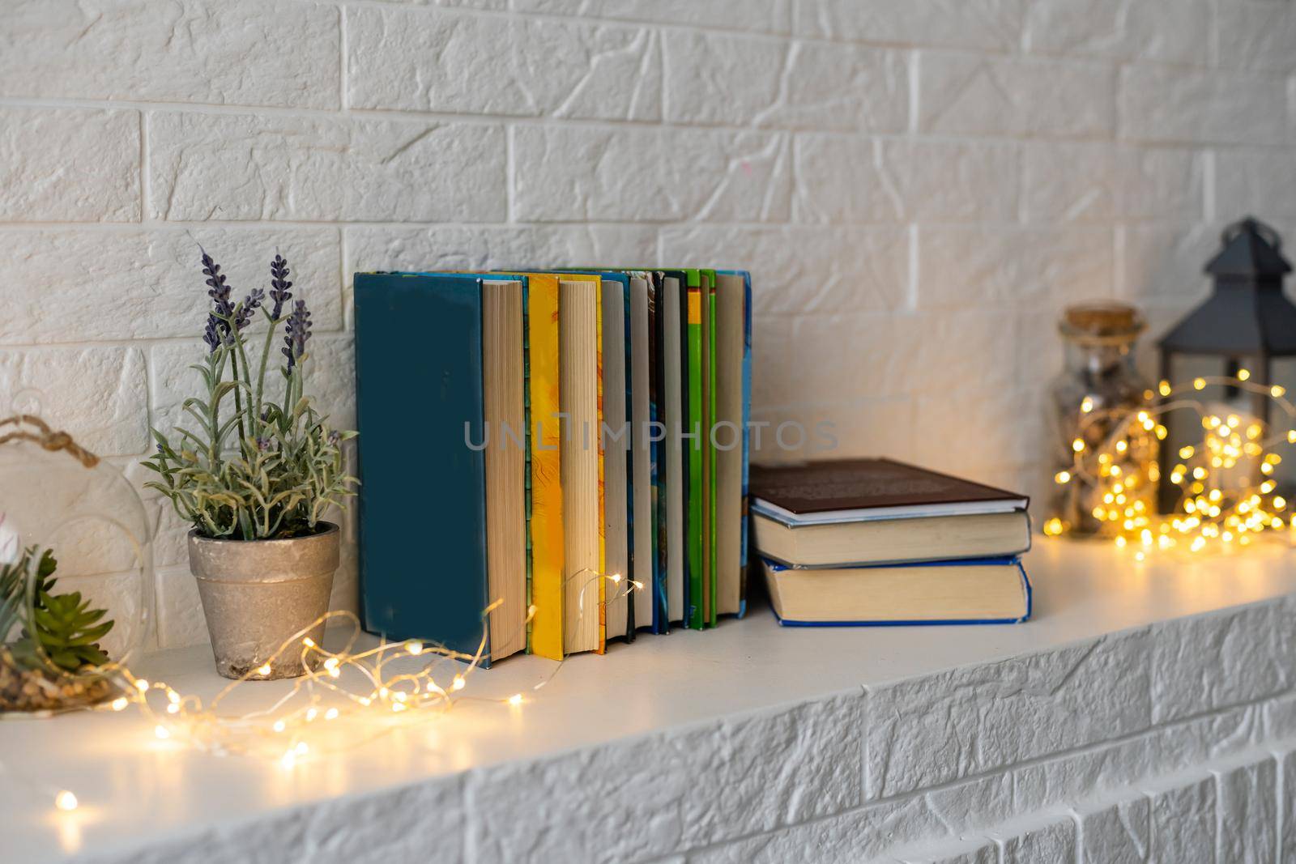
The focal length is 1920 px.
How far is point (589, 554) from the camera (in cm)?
104.7
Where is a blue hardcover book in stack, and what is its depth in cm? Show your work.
Pixel: (889, 544)
Opposite edges: (752, 529), (1019, 563)
Apparent size = sqrt((1019 - 752)^2 + (563 - 529)^2) = 269 px
Actual size: about 15.4 cm
Distance = focal length * actual size / apparent size = 1920 * 15.4 / 269 = 109.9 cm
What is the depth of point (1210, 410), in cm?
134.0
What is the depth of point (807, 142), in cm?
126.0
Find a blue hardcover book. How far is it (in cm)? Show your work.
Pixel: (441, 456)
Opposite edges: (433, 274), (449, 647)
Apparent size = sqrt((449 - 433)^2 + (647 - 274)^2) = 373 px
Actual size: about 20.0 cm
Distance = focal length * actual size / apparent size = 1920 * 20.0 / 373 = 102.9 cm
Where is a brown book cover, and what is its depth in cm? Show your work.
Pixel: (865, 487)
Opposite edges: (751, 482), (1025, 498)
Apparent size = sqrt((1025 - 751)^2 + (498 - 482)^2) = 274 px
Actual size: about 16.6 cm
Distance = focal length * actual size / apparent size = 1920 * 16.6 / 274 = 116.3 cm
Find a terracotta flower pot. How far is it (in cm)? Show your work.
Pixel: (263, 597)
Opposite edges: (217, 670), (321, 522)
Apparent size = sqrt((321 - 217)^2 + (670 - 522)^2) = 181 px
Actual size: about 9.4 cm
Distance = focal length * actual size / apparent size = 1920 * 9.4 / 181 = 99.7 cm
